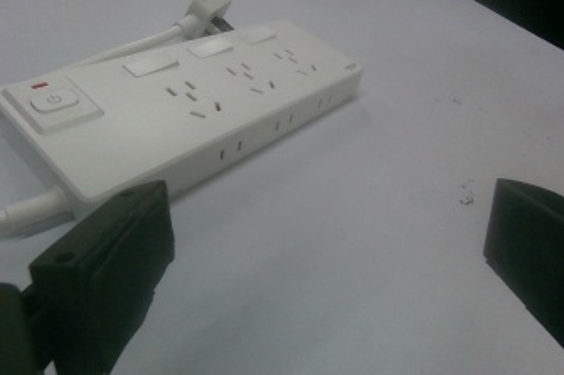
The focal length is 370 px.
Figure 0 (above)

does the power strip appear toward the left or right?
left

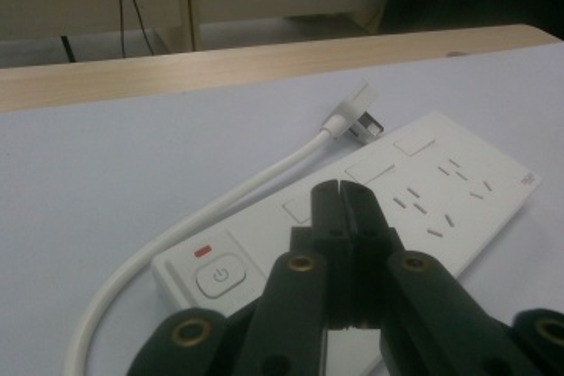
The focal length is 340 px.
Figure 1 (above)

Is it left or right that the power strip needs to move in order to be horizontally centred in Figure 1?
left

